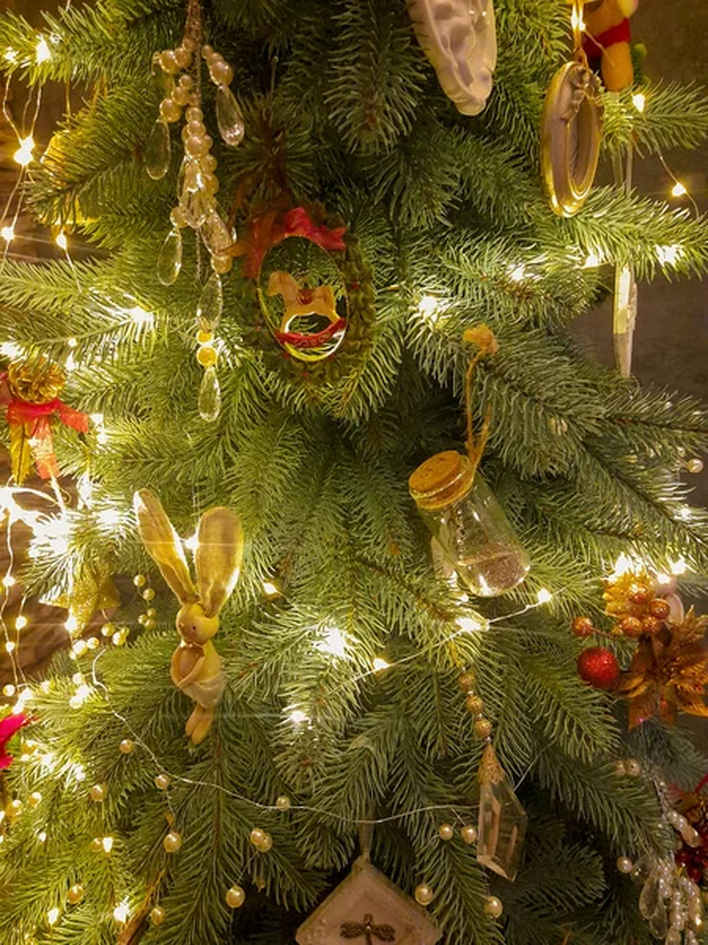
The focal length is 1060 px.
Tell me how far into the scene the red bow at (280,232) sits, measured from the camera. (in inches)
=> roughly 21.3 inches
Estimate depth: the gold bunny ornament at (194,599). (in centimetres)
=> roughly 57.8 centimetres
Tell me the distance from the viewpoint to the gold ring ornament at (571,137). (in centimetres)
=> roughly 60.0 centimetres
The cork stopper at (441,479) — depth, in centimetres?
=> roughly 56.0 centimetres
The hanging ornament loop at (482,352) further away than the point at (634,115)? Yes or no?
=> no
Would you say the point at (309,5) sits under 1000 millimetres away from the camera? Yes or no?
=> yes
